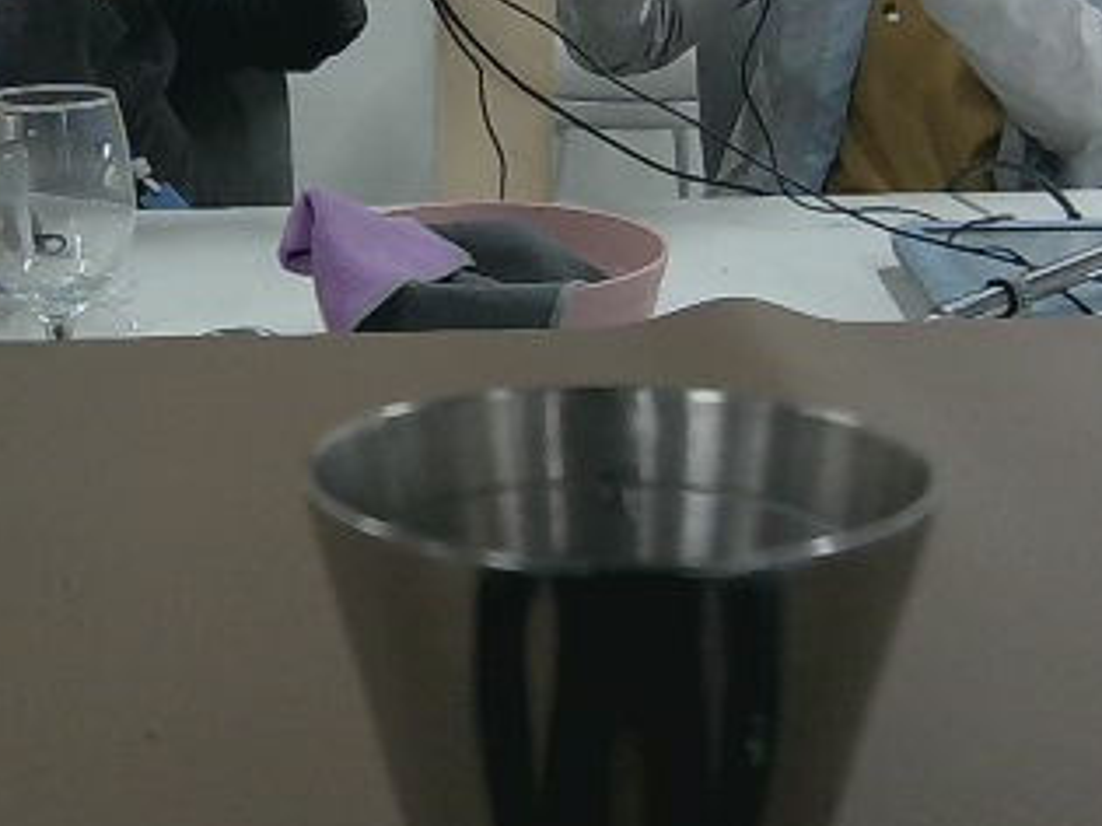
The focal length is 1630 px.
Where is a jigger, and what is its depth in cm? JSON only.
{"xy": [620, 600], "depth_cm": 14.0}
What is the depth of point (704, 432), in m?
0.187
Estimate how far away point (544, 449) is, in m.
0.189
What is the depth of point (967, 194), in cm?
142.5
